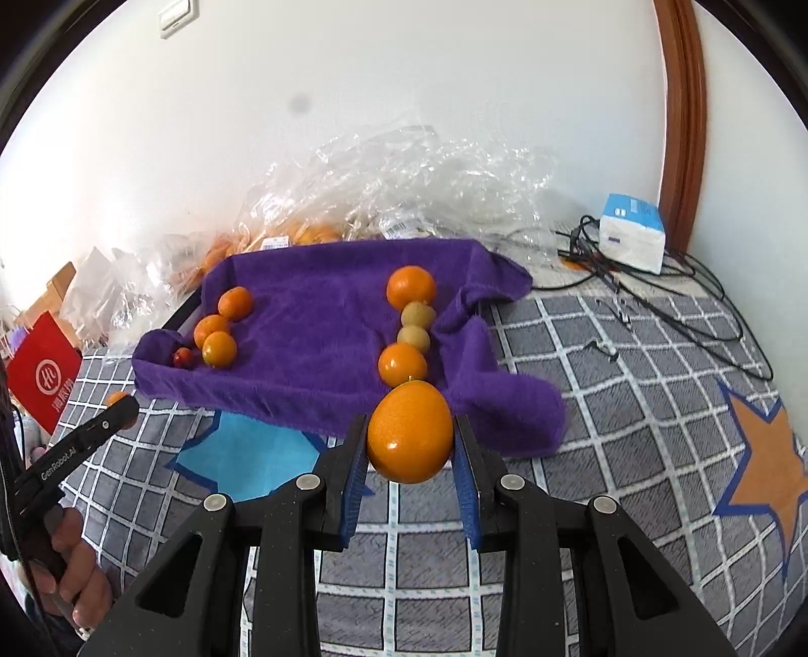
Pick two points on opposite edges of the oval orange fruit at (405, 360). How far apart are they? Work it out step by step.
Actual size ≈ 3.1 cm
Edges: (378, 369), (423, 356)
Size in the image = √((423 - 378)² + (369 - 356)²) = 47 px
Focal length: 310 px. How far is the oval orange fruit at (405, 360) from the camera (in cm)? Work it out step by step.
Depth = focal length × actual size / size in the image = 310 × 3.1 / 47 = 20.4 cm
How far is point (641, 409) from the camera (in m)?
0.162
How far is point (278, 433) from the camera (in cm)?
20.2
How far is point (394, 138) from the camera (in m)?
0.364
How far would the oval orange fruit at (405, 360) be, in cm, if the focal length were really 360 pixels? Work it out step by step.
Depth = focal length × actual size / size in the image = 360 × 3.1 / 47 = 23.7 cm
